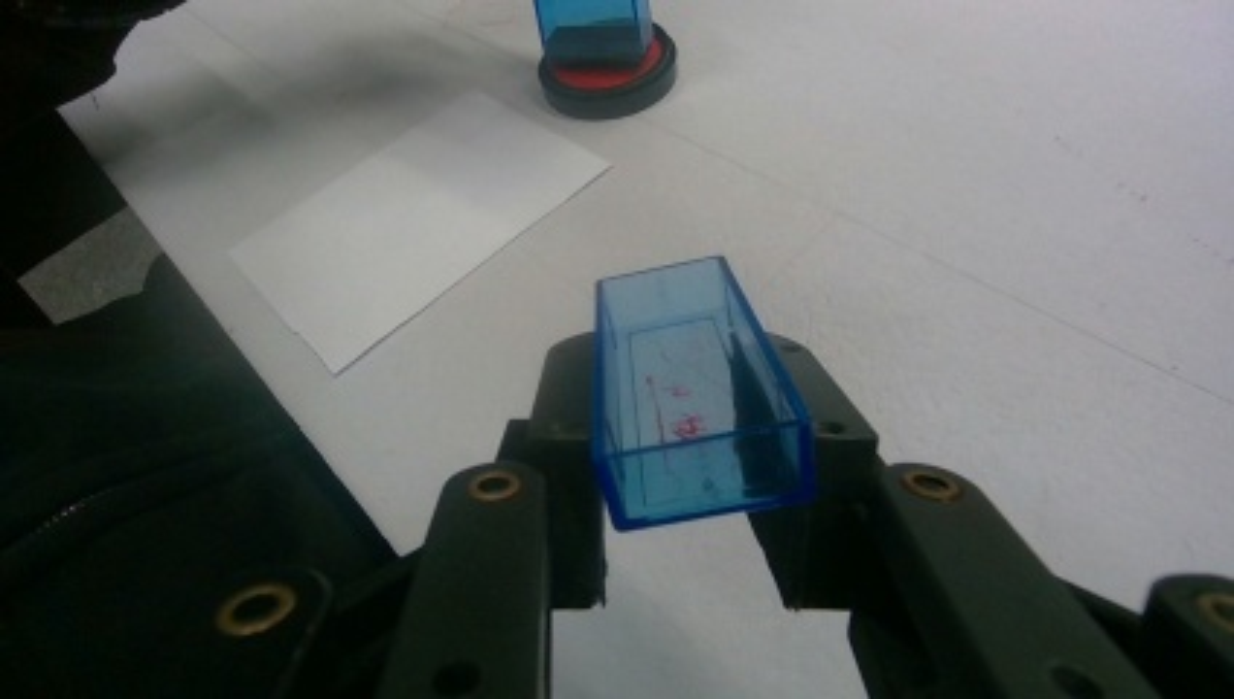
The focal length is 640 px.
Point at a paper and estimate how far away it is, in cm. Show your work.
Pixel: (365, 251)
Edges: (280, 315), (532, 123)
Apparent size = √((532 - 280)² + (315 - 123)²) = 317 px
Real size ≈ 14.5 cm
Depth = focal length × real size / apparent size = 640 × 14.5 / 317 = 29.3 cm
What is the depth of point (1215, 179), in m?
0.232
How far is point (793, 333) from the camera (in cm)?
22.0
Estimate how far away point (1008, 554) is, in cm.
6.1
